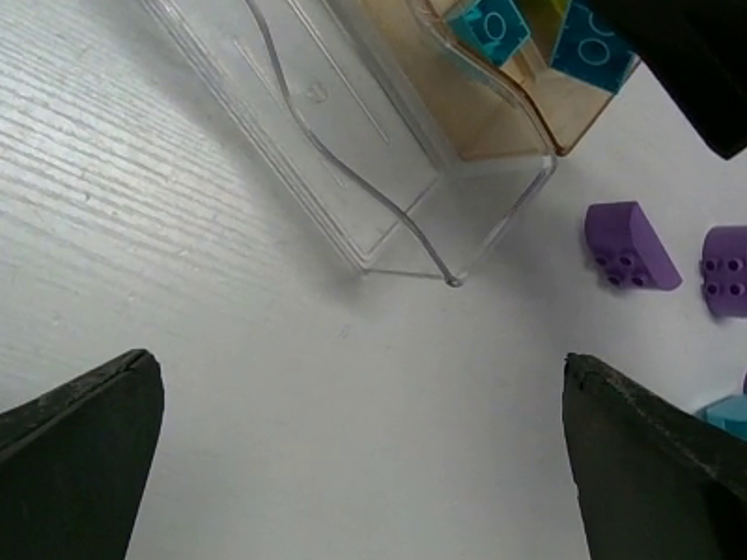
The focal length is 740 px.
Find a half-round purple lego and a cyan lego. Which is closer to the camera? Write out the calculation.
Half-round purple lego: pixel (742, 280), depth ≈ 47.3 cm
Cyan lego: pixel (488, 23), depth ≈ 35.4 cm
Comparison: 35.4 < 47.3
Closer to the camera: cyan lego
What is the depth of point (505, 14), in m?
0.355
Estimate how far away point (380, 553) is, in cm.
34.5
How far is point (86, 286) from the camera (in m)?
0.267
